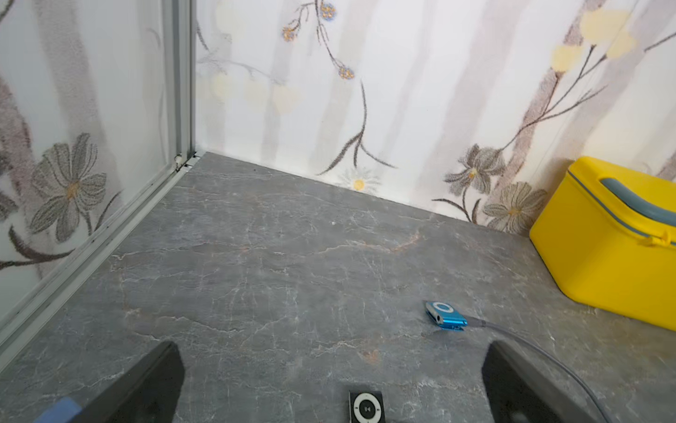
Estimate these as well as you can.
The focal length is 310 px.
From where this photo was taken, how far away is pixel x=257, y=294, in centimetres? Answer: 33.6 cm
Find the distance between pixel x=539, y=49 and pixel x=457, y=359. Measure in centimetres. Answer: 40.9 cm
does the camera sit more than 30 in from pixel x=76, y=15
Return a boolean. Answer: False
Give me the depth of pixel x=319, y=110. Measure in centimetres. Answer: 48.8 cm
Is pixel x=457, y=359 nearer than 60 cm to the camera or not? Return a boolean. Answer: True
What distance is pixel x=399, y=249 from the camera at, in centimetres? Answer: 45.3 cm
